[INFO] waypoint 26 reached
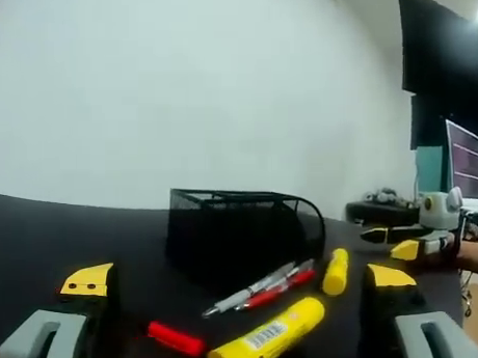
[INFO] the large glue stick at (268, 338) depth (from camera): 12 cm
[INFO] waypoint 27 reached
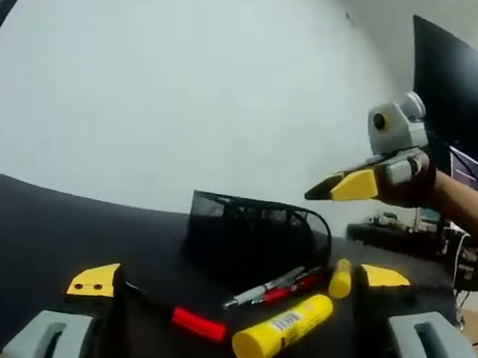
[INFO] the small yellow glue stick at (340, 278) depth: 24 cm
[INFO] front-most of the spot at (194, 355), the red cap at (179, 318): the spot at (194, 355)
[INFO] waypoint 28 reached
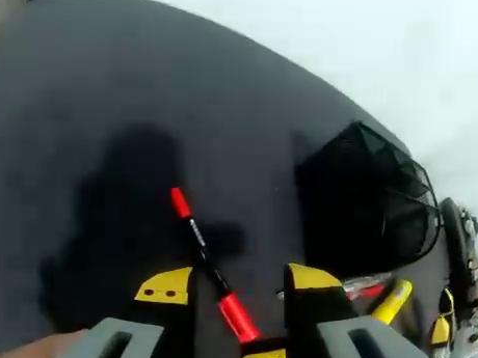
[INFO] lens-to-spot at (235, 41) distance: 36 cm
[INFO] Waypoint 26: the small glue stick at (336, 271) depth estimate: 23 cm
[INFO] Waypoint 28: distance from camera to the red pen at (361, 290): 21 cm
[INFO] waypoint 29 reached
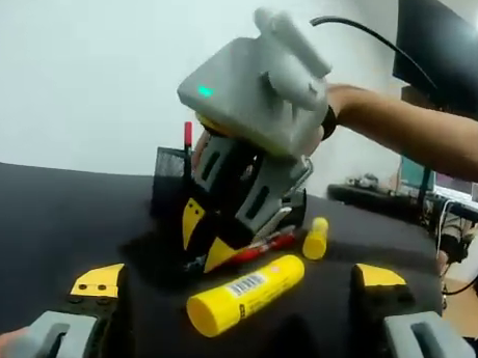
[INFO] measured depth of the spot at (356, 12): 129 cm
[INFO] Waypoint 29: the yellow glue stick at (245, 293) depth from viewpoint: 13 cm
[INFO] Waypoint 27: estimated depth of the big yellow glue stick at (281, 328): 13 cm
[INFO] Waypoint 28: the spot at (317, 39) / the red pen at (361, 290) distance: 47 cm
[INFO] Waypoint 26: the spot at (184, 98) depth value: 61 cm
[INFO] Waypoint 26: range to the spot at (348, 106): 119 cm
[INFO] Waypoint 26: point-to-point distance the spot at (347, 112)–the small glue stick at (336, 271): 121 cm
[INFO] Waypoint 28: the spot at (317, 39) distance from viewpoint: 38 cm
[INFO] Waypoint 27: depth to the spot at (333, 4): 106 cm
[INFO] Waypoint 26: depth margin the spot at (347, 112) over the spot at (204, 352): 106 cm
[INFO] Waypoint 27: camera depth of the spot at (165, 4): 50 cm
